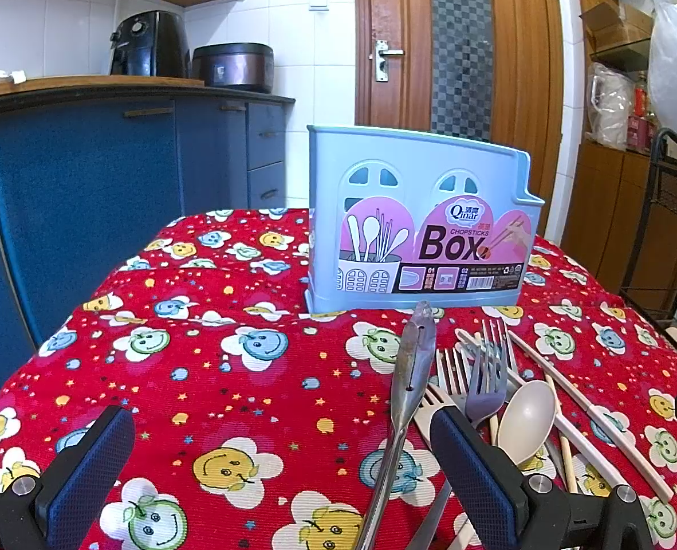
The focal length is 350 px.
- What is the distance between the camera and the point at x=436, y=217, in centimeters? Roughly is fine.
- Somewhere near 23 cm.
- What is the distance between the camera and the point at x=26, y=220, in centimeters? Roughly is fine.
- Somewhere near 36 cm.
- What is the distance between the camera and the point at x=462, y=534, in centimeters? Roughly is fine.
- Somewhere near 11 cm.
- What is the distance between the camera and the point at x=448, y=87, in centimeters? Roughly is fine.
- Somewhere near 122 cm.
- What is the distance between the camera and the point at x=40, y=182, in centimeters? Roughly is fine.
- Somewhere near 38 cm.
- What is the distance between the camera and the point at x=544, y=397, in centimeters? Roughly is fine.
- Somewhere near 16 cm.
